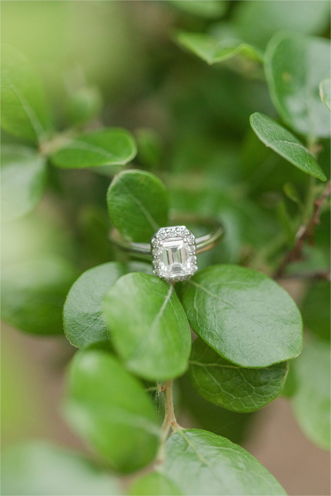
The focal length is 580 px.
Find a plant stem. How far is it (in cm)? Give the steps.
Position in the image: (166, 421)
Edge pixels: (161, 462), (171, 380)
Size in pixels = sqrt((171 - 161)^2 + (462 - 380)^2) = 83 px
Real size: about 1.3 cm
Depth = focal length * real size / size in pixels = 580 * 1.3 / 83 = 9.1 cm
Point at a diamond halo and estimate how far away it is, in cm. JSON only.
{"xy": [173, 253], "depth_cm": 10.1}
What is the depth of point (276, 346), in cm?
9.1
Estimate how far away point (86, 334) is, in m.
0.093
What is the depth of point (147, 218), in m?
0.103
